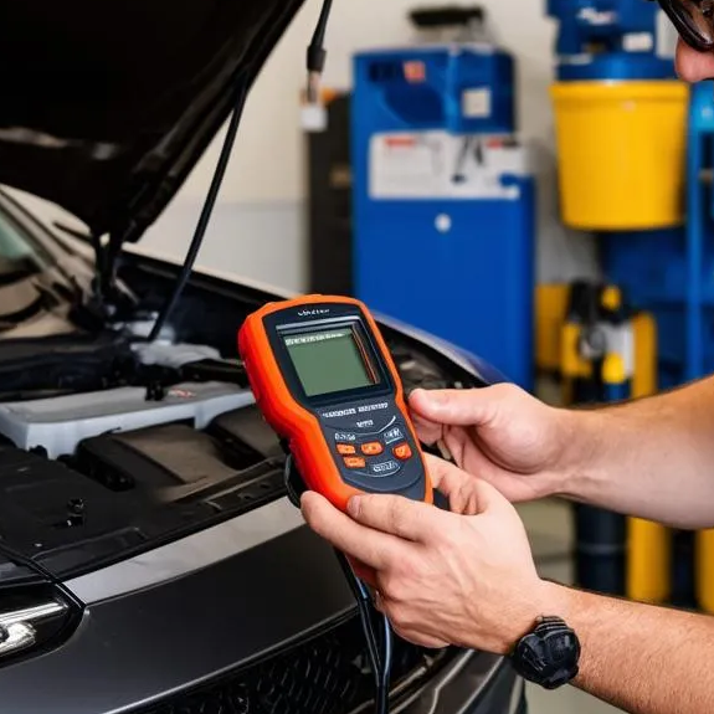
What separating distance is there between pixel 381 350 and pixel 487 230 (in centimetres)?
342

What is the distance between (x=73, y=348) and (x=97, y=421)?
31 centimetres

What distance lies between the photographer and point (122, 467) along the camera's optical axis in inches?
65.6

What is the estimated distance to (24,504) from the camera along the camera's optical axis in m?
1.51

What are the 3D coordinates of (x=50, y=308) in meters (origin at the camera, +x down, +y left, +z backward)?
(-0.08, 0.50, -2.28)

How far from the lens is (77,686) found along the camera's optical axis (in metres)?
1.24

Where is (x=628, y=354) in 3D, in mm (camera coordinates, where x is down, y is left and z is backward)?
(-7, -768, -3880)

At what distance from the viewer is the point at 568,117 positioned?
13.3 ft

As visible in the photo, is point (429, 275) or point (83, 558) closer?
point (83, 558)

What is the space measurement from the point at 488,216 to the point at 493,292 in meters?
0.27

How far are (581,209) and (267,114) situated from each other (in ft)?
8.22

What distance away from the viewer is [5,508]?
58.7 inches

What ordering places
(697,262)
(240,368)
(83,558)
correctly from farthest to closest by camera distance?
(697,262)
(240,368)
(83,558)

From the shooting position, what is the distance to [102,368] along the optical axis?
210 centimetres

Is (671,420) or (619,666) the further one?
(671,420)

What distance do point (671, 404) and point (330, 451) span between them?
1.91ft

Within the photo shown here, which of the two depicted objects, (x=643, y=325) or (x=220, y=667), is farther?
(x=643, y=325)

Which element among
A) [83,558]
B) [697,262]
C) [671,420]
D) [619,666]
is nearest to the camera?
[619,666]

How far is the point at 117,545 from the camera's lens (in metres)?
1.41

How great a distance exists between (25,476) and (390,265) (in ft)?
11.5

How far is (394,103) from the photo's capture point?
5.01 m

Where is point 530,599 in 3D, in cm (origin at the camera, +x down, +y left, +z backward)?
(20, -15, -116)

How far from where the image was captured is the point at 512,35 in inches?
222
